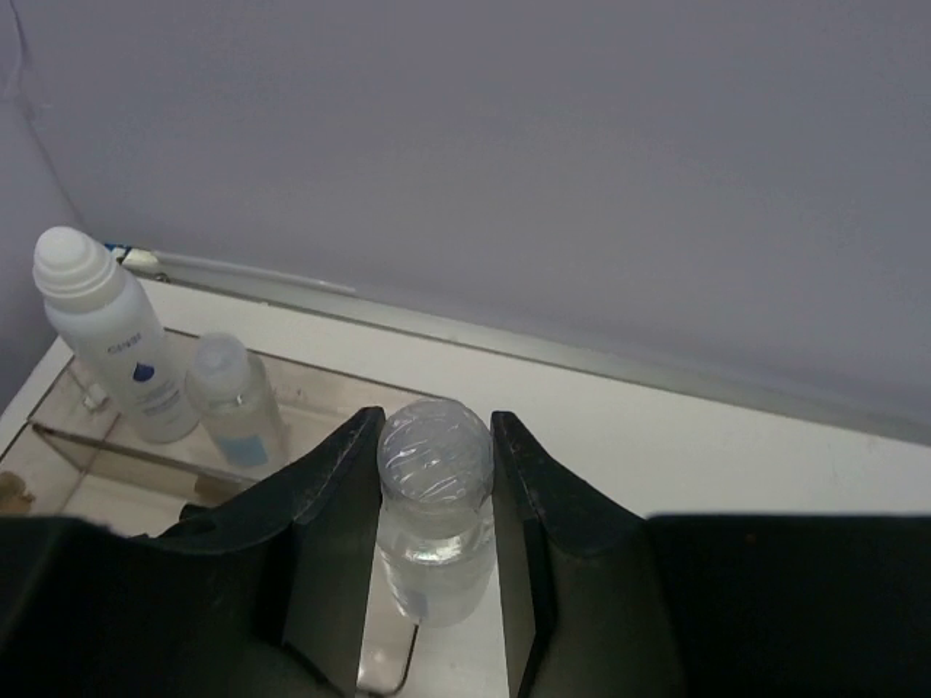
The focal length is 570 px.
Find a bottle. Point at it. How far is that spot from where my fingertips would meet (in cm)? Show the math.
Where the fingertips would meet: at (438, 422), depth ≈ 14.9 cm
Bottle: at (98, 309), depth ≈ 26.3 cm
Ahead = object depth - fingertip depth = 26.3 - 14.9 = 11.4 cm
Right of the fingertips ≈ -16.3 cm
Down from the fingertips ≈ -4.0 cm
Straight-line distance = √(ahead² + right² + down²) = √(11.4² + (-16.3)² + (-4.0)²) = 20.3 cm
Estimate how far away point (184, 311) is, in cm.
42.7
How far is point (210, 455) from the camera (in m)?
0.36
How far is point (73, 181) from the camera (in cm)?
41.3
